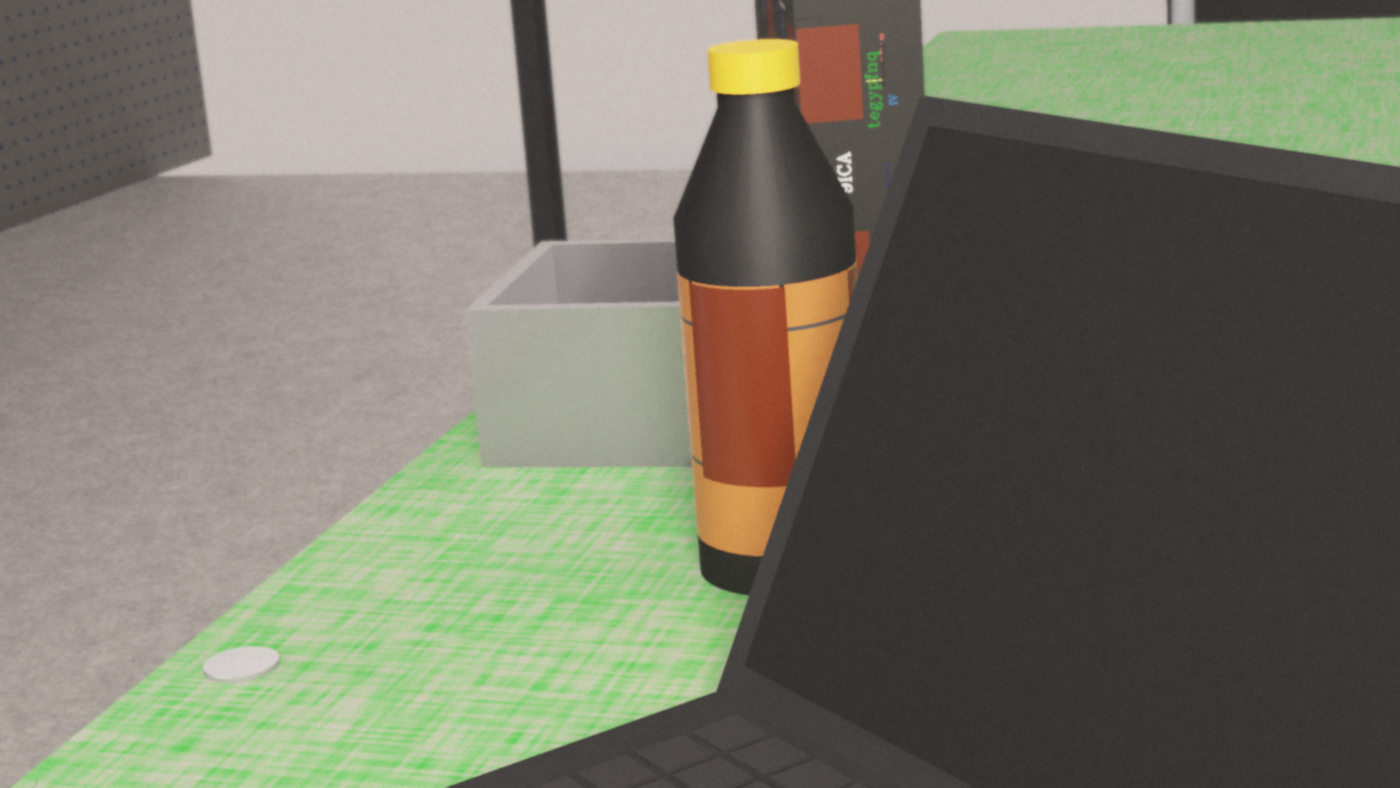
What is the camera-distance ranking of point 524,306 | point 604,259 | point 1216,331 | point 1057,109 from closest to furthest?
point 1216,331
point 524,306
point 604,259
point 1057,109

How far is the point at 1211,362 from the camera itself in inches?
21.40

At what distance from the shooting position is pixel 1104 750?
53.9 centimetres

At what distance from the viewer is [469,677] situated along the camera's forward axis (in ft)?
2.324

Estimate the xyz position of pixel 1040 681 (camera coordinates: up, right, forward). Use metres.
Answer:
(-0.073, 0.086, 0.560)

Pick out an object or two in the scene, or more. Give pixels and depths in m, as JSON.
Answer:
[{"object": "bottle", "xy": [756, 298], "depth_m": 0.723}]

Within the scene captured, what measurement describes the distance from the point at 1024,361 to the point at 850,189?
42.6cm

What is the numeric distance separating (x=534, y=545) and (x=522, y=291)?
0.528 feet

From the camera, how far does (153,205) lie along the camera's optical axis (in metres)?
5.701

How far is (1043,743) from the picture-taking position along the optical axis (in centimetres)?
55.4

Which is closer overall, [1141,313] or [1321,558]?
[1321,558]

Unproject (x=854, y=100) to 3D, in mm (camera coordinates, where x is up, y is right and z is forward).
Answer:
(133, 70, 999)

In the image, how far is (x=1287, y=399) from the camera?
0.523m

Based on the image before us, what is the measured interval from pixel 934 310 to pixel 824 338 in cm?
10.9

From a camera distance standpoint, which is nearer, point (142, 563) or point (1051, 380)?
point (1051, 380)

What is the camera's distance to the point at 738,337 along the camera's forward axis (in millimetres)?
729

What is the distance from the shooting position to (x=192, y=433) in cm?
376.5

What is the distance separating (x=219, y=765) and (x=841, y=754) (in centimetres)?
19.0
